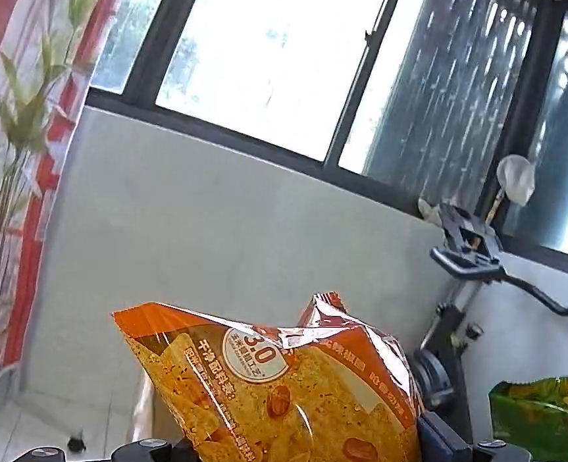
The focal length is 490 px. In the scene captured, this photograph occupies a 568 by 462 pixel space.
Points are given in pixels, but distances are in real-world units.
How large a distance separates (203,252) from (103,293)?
0.358 meters

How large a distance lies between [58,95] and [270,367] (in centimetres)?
124.6

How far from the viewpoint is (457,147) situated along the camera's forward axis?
77.15 inches

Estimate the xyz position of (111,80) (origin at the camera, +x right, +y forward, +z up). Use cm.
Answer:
(-60.4, 160.0, 54.0)

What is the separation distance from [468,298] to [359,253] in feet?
1.486

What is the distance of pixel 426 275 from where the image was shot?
1.788 meters

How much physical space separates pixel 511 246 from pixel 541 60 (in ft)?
3.026

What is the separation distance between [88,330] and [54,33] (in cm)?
93.9

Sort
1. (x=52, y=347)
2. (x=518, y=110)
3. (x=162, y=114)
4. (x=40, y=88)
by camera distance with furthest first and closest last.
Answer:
(x=518, y=110), (x=162, y=114), (x=52, y=347), (x=40, y=88)

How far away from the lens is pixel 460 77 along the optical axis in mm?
1932

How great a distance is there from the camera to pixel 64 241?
147.4 centimetres

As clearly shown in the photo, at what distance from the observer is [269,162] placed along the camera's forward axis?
162.3 centimetres

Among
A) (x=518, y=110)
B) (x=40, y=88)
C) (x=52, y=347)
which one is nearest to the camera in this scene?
(x=40, y=88)

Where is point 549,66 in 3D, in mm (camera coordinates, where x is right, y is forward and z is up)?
(1183, 1929, 797)

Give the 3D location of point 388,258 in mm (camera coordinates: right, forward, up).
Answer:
(377, 1748, -95)

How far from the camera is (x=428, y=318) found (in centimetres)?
180.7

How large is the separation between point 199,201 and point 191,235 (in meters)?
0.111

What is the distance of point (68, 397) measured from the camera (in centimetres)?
150.6

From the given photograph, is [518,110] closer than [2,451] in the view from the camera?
No

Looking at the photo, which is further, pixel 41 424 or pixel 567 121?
pixel 567 121

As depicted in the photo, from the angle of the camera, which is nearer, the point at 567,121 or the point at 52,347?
the point at 52,347

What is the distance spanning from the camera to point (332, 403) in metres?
0.119

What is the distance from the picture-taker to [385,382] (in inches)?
4.93
